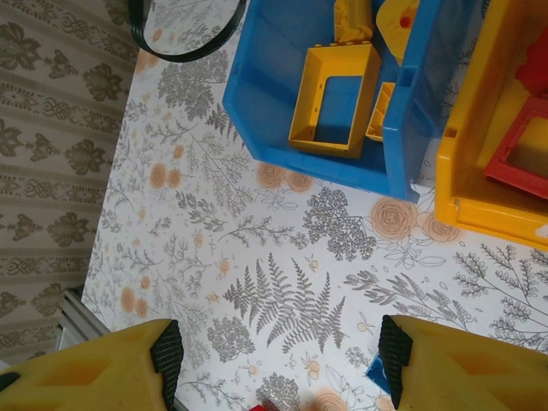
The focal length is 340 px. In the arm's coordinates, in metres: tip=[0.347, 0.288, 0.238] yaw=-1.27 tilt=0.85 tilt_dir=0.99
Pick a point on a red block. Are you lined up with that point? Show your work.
Red block: pixel (499, 170)
Spot straight below the gripper: (439, 285)
Offset right in the image: about 0.053 m
Offset up in the image: about 0.079 m
Image right, in the arm's axes = (cos(yaw), sin(yaw)) = (cos(-1.27), sin(-1.27)) = (0.296, -0.955)
Image up, in the arm's axes = (-sin(yaw), cos(yaw)) = (0.955, 0.296)
Move = offset right * image right + offset up * image up = 0.053 * (0.296, -0.955) + 0.079 * (0.955, 0.296) = (0.091, -0.027) m
Target = tip + move = (0.347, 0.288) + (0.091, -0.027) = (0.438, 0.261) m
Length of the move = sqrt(0.091^2 + (-0.027)^2) = 0.095 m
Lined up (within 0.02 m)? 0.095 >= 0.02, so no
